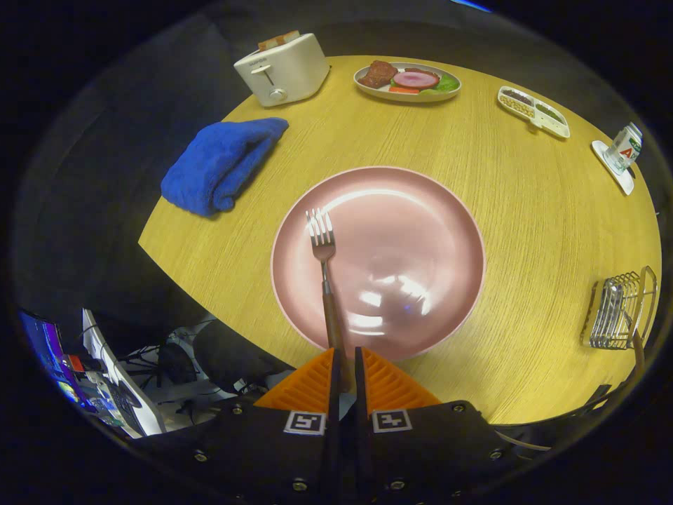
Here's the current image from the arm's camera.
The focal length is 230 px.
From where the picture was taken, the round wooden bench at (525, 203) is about 19.9 centimeters away.
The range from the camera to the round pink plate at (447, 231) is 20.2 centimeters.
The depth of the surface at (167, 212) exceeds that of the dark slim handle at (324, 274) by 11.7 centimeters.
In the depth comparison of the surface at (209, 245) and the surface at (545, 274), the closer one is the surface at (545, 274).
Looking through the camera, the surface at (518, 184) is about 20.9 centimeters away.
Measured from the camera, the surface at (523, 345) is 14.8 centimeters away.
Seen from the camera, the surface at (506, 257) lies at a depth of 18.6 centimeters.
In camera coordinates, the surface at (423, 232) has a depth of 20.9 centimeters.
